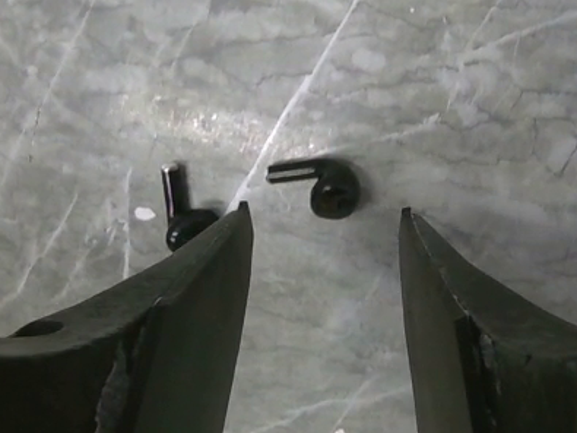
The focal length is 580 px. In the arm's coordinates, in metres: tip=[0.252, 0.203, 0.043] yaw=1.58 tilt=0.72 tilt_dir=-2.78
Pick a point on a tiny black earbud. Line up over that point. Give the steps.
Tiny black earbud: pixel (338, 190)
Spot straight below the gripper: (352, 198)
Gap right in the image ≈ -0.004 m
Gap up in the image ≈ 0.003 m
Image right, in the arm's axes = (cos(yaw), sin(yaw)) = (cos(1.58), sin(1.58)) = (-0.009, 1.000)
Image up, in the arm's axes = (-sin(yaw), cos(yaw)) = (-1.000, -0.009)
Move = gap right × image right + gap up × image up = -0.004 × (-0.009, 1.000) + 0.003 × (-1.000, -0.009) = (-0.003, -0.004) m
Target = tip + move = (0.252, 0.203) + (-0.003, -0.004) = (0.249, 0.199) m
Length of the move = √((-0.003)² + (-0.004)²) = 0.005 m
Already lined up (within 0.02 m)? 0.005 < 0.02, so yes
